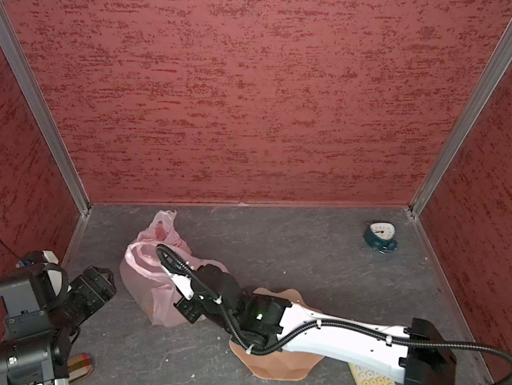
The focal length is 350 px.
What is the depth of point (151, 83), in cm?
92.6
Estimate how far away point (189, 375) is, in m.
0.865
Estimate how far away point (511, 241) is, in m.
0.854
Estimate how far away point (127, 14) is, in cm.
79.4
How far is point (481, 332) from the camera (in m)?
0.956
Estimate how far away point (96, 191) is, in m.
1.230
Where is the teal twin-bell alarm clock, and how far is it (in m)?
(380, 236), 1.108 m
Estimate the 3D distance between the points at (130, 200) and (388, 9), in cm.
95.6
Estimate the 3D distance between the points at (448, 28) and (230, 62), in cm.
52.4
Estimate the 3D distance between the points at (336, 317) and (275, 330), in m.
0.094
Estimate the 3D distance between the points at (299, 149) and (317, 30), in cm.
34.1
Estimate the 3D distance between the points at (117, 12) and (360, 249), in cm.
92.8
